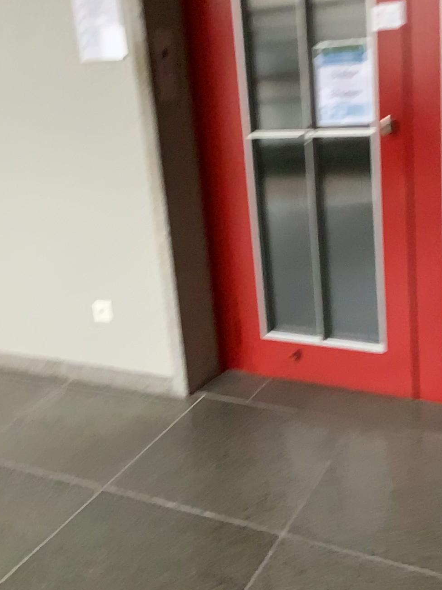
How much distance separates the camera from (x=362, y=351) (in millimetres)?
2939

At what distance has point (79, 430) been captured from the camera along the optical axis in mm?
2953

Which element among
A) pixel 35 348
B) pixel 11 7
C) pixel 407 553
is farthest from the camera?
pixel 35 348

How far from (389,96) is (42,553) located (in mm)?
1889

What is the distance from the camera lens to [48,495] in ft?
8.33

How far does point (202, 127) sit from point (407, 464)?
1.52 meters

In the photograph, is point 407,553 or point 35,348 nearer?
point 407,553

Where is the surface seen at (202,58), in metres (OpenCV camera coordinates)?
(-0.07, -0.94, 2.82)

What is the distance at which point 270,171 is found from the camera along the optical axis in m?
2.91

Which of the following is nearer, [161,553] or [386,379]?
[161,553]

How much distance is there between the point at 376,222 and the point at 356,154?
0.27 meters

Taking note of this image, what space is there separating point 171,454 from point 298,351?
716 mm

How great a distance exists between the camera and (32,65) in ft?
9.71

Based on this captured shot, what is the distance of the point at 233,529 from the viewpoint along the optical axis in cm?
227

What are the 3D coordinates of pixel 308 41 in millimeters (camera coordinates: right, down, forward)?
(327, -949, 2641)

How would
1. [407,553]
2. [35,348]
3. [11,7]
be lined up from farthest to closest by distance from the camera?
[35,348]
[11,7]
[407,553]

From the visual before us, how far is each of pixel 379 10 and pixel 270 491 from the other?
5.51 feet

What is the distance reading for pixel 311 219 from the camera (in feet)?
9.40

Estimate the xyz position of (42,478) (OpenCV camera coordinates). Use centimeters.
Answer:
(-63, 65, 265)

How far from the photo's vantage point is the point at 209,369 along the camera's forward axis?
10.7ft

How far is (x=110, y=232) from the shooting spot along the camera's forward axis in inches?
120

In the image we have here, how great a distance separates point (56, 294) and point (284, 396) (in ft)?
3.72
